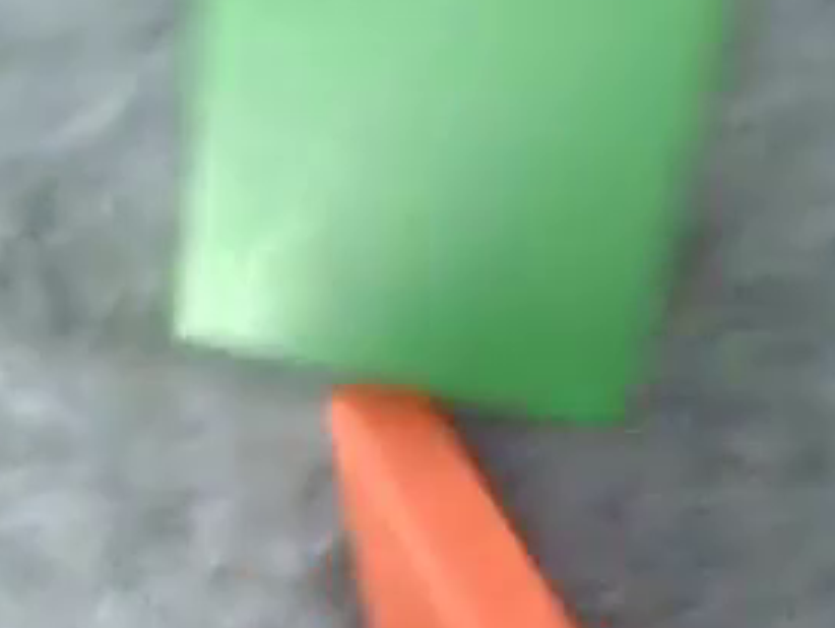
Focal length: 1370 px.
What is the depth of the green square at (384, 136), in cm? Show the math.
Actual span ≈ 3.6 cm
Edge pixels: (197, 92), (680, 207)
Span in pixels = √((680 − 197)² + (207 − 92)²) = 497 px
Distance = focal length × actual span ÷ span in pixels = 1370 × 3.6 ÷ 497 = 9.9 cm
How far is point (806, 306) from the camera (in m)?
0.110
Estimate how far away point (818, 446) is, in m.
0.113
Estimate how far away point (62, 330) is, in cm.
11.2
